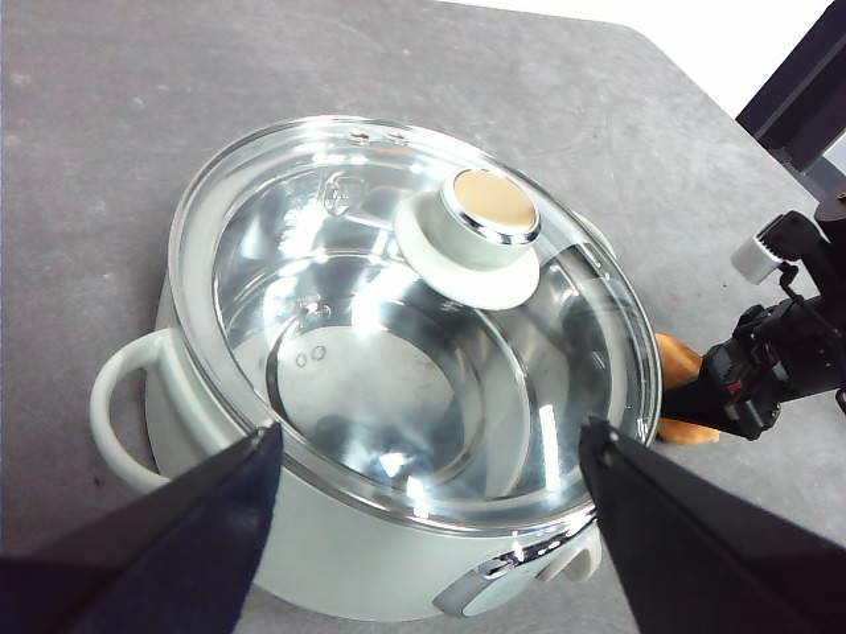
Q1. How far would my fingertips travel in a straight line to get to the lid seen at (386,293) (centimeters)? Round it. Answer in a sentence.
A1. It measures 25 centimetres.

